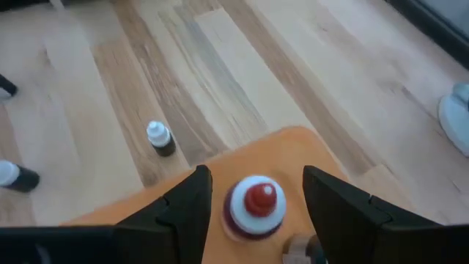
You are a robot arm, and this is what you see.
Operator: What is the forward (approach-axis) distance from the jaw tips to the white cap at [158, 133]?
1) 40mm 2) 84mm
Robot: 2)
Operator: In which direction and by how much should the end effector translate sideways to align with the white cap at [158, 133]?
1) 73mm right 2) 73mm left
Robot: 2)
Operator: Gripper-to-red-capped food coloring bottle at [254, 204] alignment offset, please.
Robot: 1mm left, 17mm down
